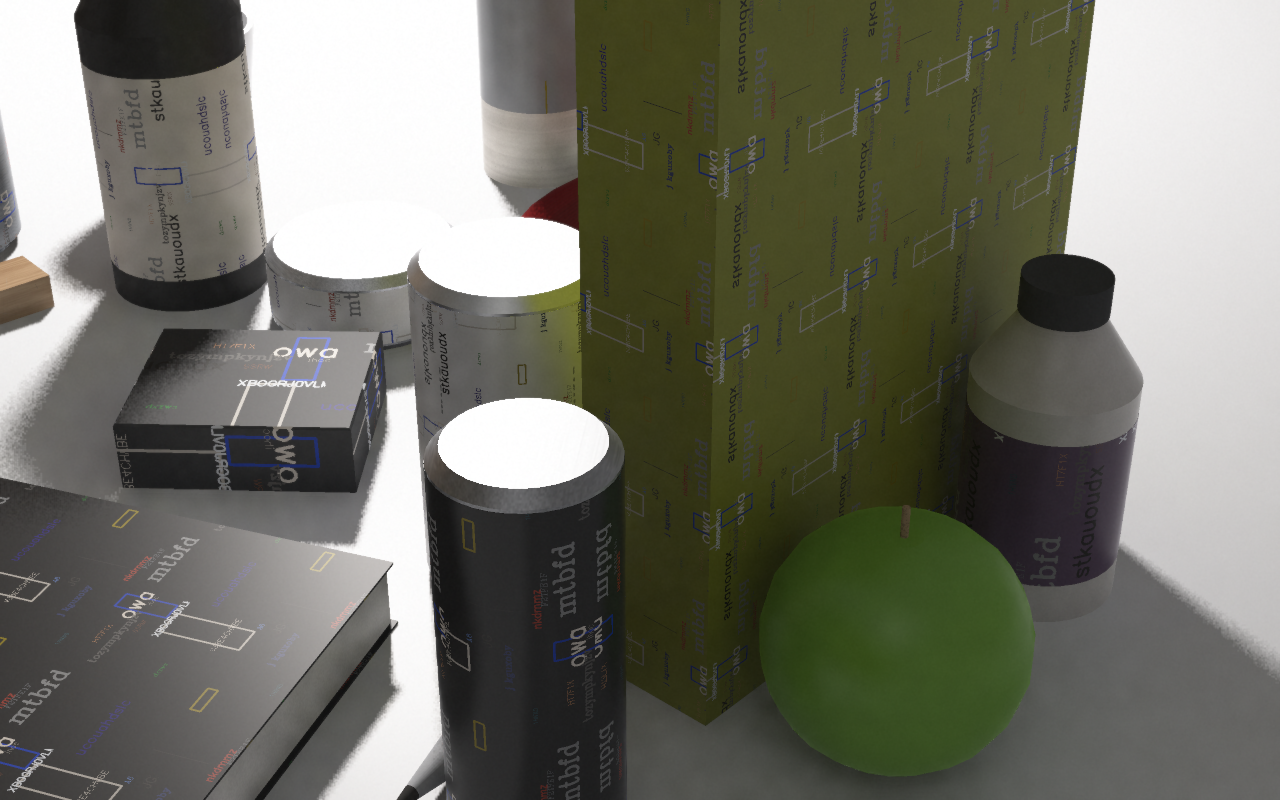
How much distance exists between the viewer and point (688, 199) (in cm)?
52.7

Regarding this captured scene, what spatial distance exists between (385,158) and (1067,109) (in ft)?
1.459

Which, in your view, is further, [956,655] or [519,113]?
[519,113]

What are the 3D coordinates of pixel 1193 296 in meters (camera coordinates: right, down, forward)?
(0.248, -0.046, 0.867)

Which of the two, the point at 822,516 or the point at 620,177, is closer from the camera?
the point at 620,177

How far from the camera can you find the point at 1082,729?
2.010 feet

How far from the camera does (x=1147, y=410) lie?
2.564ft

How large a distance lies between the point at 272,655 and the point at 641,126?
0.207 metres

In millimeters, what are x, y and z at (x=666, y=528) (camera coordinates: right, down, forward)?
(8, 39, 588)

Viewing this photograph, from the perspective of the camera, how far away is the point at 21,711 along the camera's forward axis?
1.908 feet

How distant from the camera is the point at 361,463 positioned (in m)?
0.738

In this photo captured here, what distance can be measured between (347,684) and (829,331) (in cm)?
19.5

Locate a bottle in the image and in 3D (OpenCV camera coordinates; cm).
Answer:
[1052,437], at (13.3, 1.2, 62.4)

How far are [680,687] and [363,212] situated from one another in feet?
1.090

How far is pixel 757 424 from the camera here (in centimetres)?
57.4

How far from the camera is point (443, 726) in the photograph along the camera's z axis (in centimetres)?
54.6

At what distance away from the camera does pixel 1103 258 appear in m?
0.900
